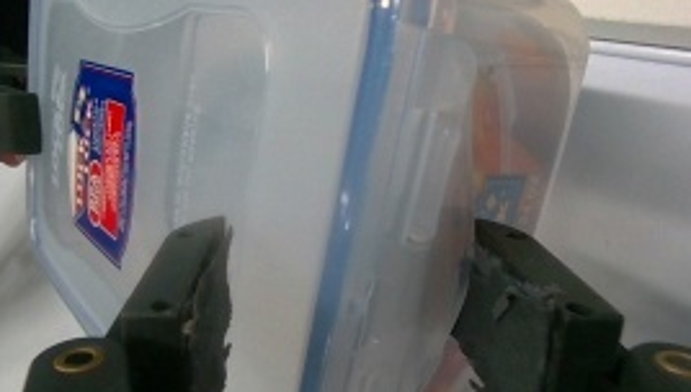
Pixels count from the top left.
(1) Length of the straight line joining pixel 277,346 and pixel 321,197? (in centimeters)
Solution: approx. 2.6 centimeters
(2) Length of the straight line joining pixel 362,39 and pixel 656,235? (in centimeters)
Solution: approx. 11.5 centimeters
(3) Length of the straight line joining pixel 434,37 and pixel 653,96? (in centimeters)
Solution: approx. 13.0 centimeters
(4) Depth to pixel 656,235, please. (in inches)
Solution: approx. 6.1 inches
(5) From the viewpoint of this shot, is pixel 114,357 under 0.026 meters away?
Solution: no
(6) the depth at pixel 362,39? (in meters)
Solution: approx. 0.077 meters
